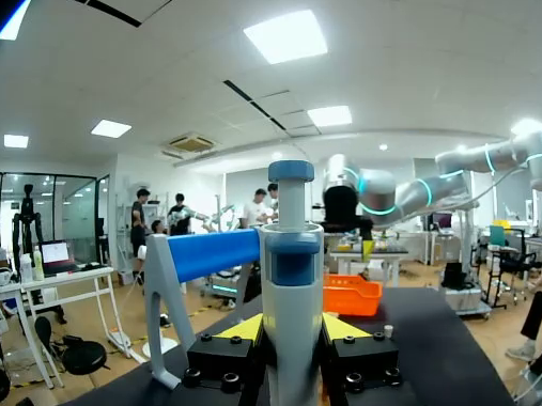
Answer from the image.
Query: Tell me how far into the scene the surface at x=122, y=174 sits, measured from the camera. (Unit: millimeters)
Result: 4087mm.
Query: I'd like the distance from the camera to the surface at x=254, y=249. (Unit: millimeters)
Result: The camera is 486mm from the surface at x=254, y=249.
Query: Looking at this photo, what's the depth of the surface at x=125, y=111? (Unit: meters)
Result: It's 2.524m away.
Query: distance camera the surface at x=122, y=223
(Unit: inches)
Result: Roughly 154.4in from the viewpoint.
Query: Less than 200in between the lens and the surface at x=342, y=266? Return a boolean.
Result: true
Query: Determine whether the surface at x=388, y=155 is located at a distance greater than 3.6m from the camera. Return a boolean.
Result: true
